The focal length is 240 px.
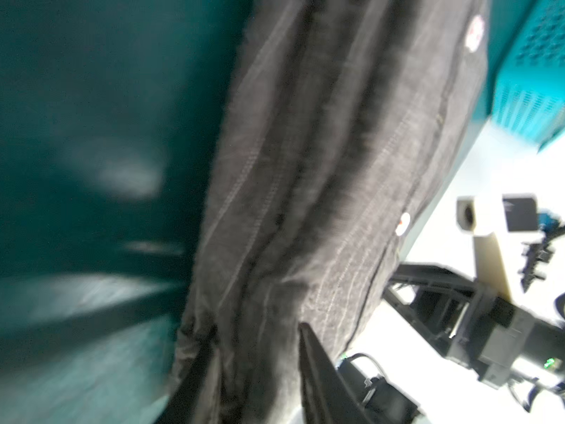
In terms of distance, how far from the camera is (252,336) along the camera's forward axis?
8.2cm

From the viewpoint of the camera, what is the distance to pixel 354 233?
0.305 ft

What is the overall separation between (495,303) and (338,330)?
0.222m

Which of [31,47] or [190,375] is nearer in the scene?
[31,47]

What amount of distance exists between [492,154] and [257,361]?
692mm

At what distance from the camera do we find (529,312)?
24.4 centimetres

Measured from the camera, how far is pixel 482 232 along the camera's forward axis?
0.780 ft

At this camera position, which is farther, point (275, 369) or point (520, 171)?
point (520, 171)

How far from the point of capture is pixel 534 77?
327 mm

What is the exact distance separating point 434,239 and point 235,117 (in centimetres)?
70.6

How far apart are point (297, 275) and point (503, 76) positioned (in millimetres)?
449

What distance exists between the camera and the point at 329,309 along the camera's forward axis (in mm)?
105

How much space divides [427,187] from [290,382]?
11.9cm

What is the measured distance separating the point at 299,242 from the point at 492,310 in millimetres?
266

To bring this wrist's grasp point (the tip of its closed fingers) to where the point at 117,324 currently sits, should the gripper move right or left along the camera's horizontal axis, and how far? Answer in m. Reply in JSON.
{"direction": "left", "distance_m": 0.044}

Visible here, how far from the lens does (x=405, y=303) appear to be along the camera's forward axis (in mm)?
269

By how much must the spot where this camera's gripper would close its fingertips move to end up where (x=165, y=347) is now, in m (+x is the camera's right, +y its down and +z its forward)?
(-0.040, 0.005, 0.002)

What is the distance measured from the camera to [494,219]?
0.759 feet

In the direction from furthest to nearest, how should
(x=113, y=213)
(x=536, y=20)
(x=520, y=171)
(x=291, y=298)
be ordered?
(x=520, y=171) → (x=536, y=20) → (x=291, y=298) → (x=113, y=213)

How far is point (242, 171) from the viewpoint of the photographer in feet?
0.235

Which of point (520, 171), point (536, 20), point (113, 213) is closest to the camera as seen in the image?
point (113, 213)

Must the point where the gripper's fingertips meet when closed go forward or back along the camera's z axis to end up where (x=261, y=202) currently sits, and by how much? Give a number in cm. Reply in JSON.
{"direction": "back", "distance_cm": 1.9}

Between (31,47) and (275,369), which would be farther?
(275,369)

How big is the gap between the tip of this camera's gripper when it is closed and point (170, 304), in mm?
38

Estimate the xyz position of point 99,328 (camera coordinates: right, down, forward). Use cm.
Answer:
(-5.7, 3.4, 6.9)

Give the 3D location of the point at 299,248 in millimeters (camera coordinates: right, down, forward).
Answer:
(5, 11, 80)

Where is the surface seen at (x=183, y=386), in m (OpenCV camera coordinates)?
(-0.028, 0.046, 0.065)
